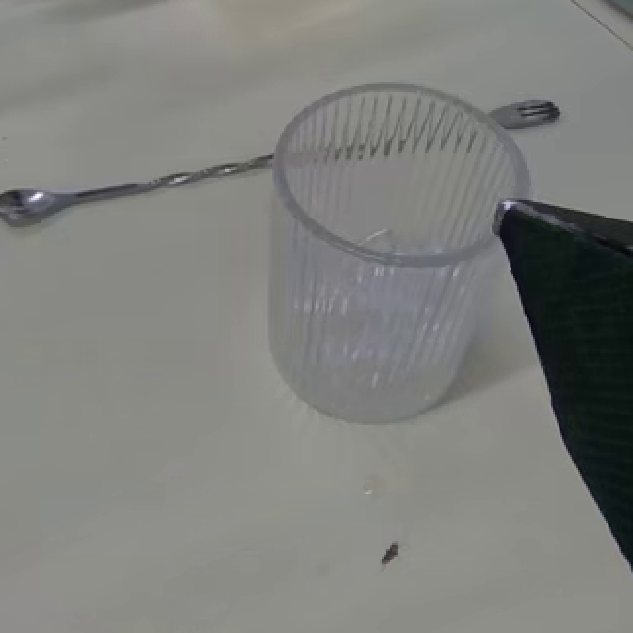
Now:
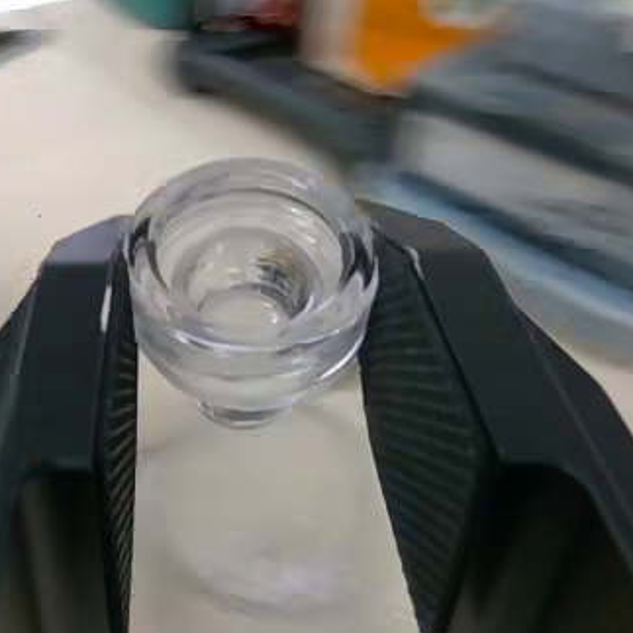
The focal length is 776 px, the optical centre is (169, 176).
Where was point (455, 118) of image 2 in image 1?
out of view
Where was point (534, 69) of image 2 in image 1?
out of view
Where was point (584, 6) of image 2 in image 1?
out of view
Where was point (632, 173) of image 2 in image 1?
out of view
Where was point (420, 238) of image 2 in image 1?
on the gripper
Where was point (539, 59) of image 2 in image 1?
out of view
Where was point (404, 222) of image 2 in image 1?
on the gripper
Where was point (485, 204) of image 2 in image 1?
out of view
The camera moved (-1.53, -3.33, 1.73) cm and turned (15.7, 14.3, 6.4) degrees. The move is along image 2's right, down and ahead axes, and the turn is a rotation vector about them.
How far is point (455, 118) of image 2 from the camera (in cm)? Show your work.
Same point in image 1: out of view, so can't triangulate
Estimated depth ≈ 40.8 cm
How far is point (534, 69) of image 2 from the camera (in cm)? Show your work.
Same point in image 1: out of view, so can't triangulate
Estimated depth ≈ 41.8 cm
